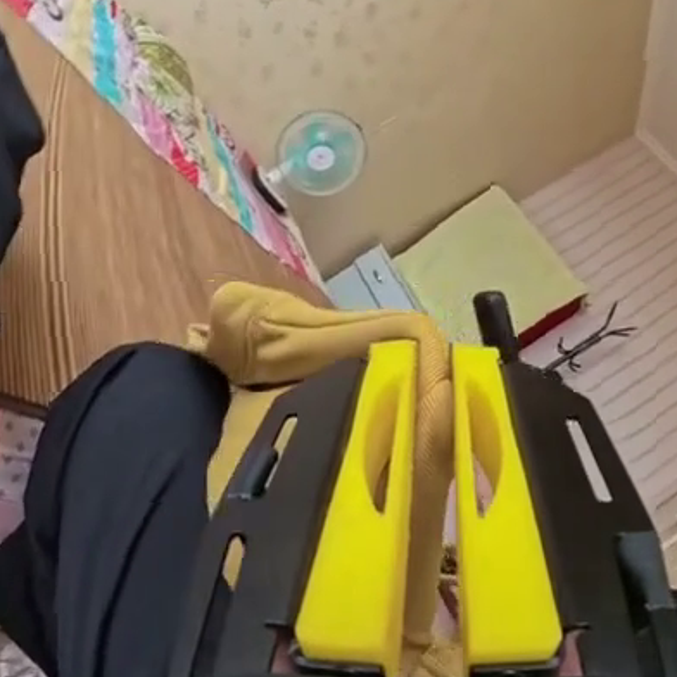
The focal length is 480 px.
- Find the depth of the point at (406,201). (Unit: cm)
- Roughly 349.3cm.
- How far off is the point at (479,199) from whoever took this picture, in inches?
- Roughly 144.9in from the viewpoint.
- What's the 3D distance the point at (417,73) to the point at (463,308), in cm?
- Close to 161.1cm.
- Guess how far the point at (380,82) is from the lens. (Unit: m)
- 2.557m.
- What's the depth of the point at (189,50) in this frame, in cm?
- Looks like 201.7cm.
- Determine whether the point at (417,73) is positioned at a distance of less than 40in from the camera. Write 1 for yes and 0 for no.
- 0
